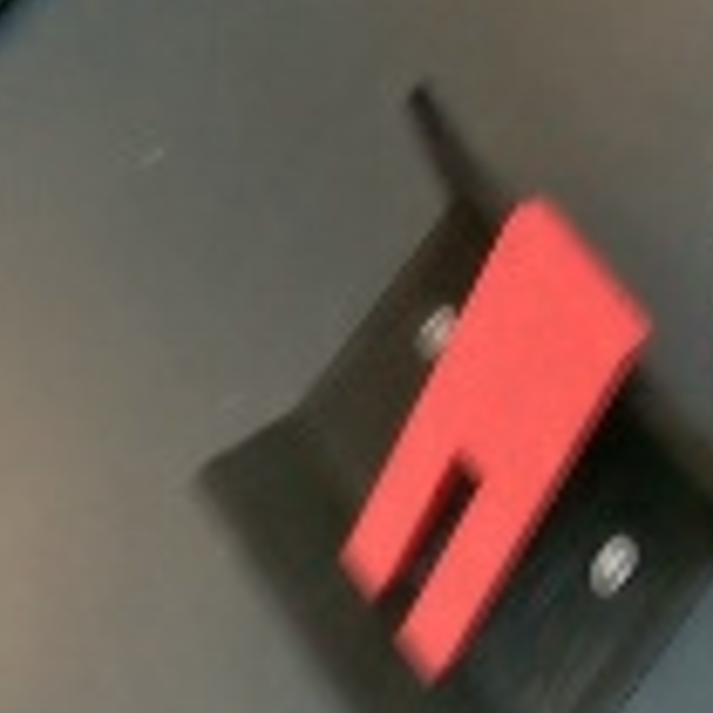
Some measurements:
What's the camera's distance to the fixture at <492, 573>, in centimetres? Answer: 29
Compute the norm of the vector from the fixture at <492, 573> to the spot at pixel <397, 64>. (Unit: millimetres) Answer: 144
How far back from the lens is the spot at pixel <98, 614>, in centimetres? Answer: 36
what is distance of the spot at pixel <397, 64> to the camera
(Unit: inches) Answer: 14
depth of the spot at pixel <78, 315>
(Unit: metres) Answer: 0.38
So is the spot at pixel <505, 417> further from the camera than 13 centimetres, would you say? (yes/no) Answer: Yes
